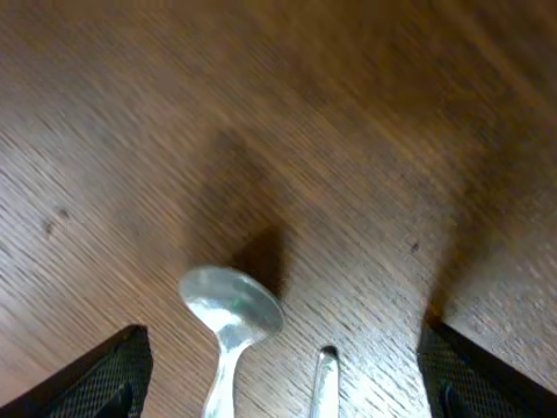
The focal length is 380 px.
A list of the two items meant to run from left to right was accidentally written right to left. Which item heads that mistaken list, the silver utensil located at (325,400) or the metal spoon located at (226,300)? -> the silver utensil
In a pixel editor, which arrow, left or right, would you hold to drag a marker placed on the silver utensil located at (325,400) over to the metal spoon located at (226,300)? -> left
